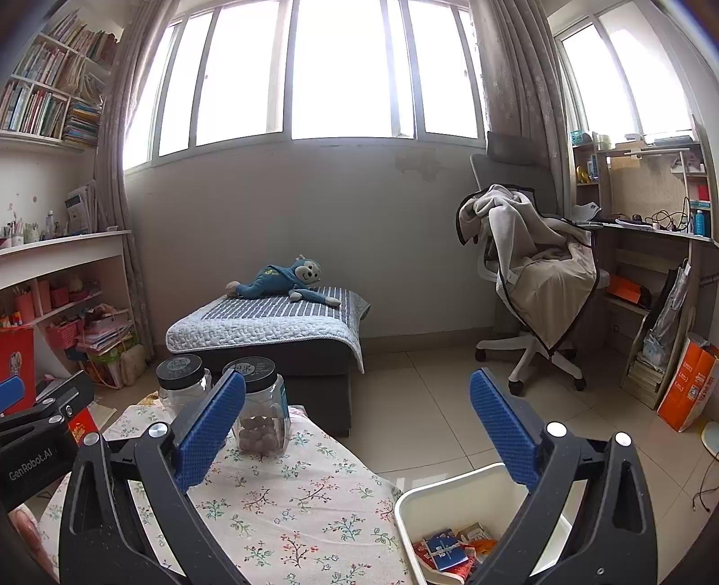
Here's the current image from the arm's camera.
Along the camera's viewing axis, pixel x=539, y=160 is 45 inches out.
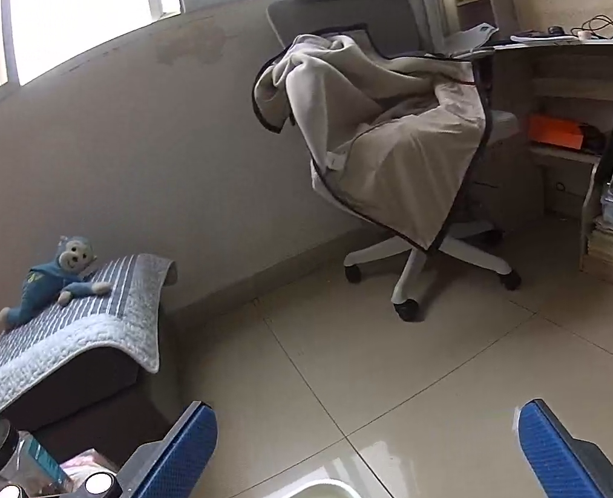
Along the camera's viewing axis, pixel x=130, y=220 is 45 inches out.
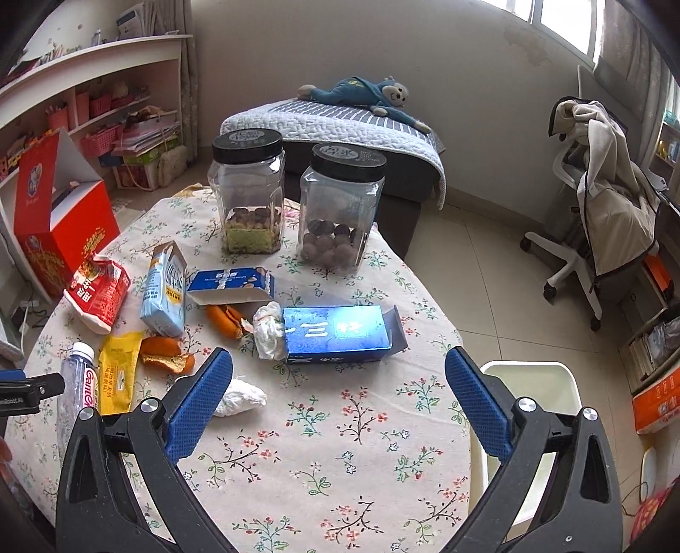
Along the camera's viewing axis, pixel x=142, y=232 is 15 inches out.
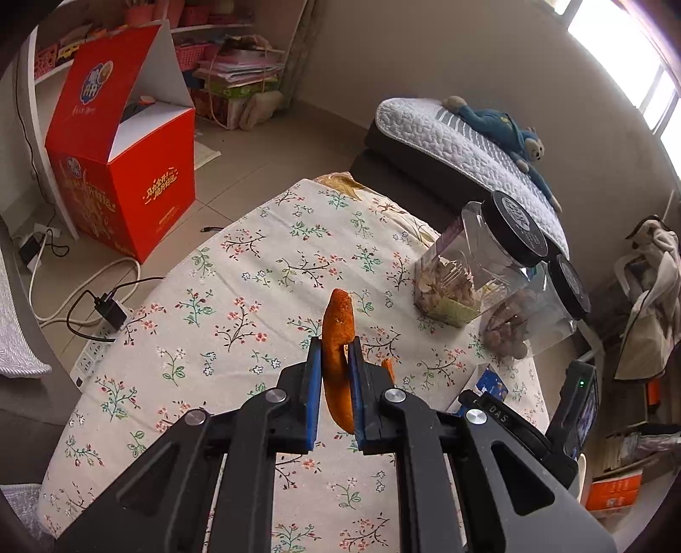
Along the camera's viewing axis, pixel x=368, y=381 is 3 inches out.
